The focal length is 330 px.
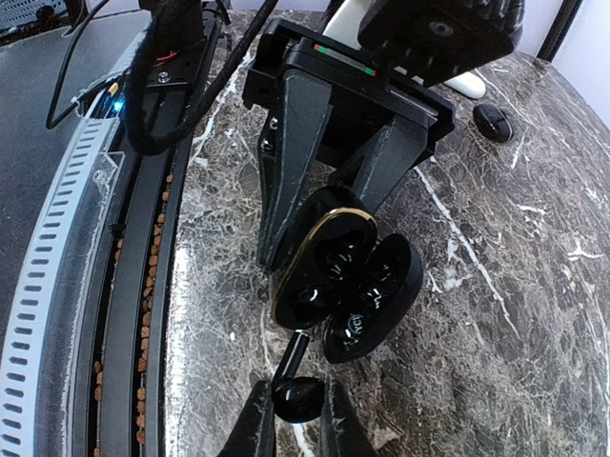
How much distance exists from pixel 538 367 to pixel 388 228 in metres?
0.160

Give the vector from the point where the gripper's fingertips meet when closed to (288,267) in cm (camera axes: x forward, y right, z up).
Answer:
(1.2, -0.3, 4.0)

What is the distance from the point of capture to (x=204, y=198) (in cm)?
23.7

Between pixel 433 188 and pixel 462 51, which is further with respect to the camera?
pixel 433 188

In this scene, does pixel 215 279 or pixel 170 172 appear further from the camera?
pixel 170 172

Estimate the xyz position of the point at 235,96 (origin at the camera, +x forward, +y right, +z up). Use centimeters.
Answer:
(30.9, -6.1, 13.5)

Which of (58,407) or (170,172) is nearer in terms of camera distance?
(58,407)

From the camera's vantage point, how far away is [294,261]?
103 millimetres

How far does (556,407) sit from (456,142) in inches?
10.26

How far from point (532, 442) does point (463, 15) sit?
248 mm

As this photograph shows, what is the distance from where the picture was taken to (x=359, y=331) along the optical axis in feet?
0.334

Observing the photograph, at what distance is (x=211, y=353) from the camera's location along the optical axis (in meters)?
0.177

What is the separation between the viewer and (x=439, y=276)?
0.709ft

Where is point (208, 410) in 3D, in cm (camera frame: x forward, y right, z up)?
(15.9, -4.9, -10.2)

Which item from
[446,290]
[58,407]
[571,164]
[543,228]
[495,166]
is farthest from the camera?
[571,164]

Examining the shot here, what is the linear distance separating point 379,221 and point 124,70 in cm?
33.5

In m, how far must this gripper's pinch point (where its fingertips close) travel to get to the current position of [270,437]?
0.029

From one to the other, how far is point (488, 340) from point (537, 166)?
0.762 ft

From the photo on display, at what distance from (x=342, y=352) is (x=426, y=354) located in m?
0.108

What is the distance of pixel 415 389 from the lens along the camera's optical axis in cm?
17.3

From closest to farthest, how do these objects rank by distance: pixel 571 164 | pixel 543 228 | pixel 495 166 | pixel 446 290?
pixel 446 290 → pixel 543 228 → pixel 495 166 → pixel 571 164

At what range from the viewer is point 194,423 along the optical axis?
0.154 meters

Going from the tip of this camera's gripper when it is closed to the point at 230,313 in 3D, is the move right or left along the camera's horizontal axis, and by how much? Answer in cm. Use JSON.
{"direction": "left", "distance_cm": 4.0}

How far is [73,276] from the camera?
190 mm

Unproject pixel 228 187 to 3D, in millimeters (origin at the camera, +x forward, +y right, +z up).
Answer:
(244, -51, 32)

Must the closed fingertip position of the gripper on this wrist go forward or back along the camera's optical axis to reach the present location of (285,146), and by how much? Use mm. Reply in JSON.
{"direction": "forward", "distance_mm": 28}

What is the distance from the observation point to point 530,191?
27.4 cm
